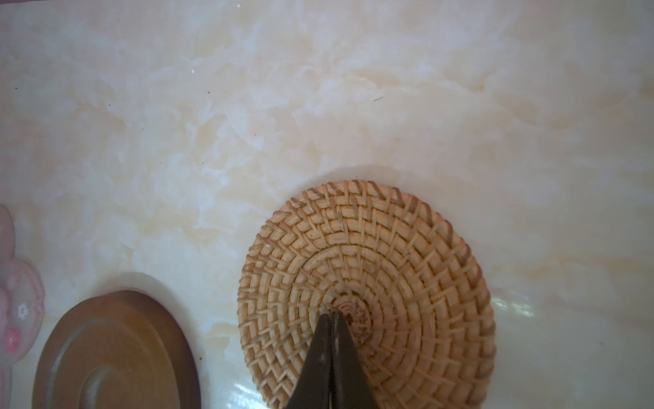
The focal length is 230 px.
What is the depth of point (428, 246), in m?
0.088
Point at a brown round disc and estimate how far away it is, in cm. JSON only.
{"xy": [117, 358], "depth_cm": 12.4}
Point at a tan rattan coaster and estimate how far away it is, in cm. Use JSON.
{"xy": [357, 249], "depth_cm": 9.6}
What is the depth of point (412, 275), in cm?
8.9
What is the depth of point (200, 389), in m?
0.118
